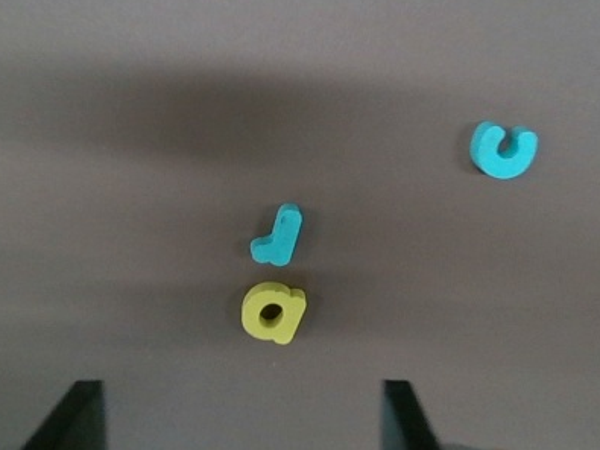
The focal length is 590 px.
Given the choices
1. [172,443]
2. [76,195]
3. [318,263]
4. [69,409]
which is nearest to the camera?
[69,409]

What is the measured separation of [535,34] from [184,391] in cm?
21.0

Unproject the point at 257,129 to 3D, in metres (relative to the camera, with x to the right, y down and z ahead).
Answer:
(-0.017, -0.037, 0.226)

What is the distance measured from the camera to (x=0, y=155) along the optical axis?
21.5 cm

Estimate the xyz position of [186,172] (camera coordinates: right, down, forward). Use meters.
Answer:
(-0.045, -0.021, 0.228)

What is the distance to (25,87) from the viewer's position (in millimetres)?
207

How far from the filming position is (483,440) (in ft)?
0.993

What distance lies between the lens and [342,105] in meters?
0.227

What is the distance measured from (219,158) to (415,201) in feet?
0.273

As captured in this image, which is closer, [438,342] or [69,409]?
[69,409]

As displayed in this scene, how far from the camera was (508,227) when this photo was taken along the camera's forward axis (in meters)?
0.258

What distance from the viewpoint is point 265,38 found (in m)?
0.213

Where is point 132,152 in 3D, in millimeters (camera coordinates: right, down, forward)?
(-64, -28, 222)

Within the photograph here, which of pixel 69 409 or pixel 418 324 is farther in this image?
pixel 418 324

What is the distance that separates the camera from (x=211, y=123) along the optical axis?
222mm

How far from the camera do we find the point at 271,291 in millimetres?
247

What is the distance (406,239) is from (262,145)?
0.075 m

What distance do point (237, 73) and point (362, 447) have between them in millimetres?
188

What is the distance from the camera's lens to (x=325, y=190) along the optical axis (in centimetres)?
24.0

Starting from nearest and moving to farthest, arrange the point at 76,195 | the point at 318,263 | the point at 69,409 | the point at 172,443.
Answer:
the point at 69,409
the point at 76,195
the point at 318,263
the point at 172,443

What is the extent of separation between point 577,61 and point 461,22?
0.053m

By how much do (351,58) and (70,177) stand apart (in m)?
0.117
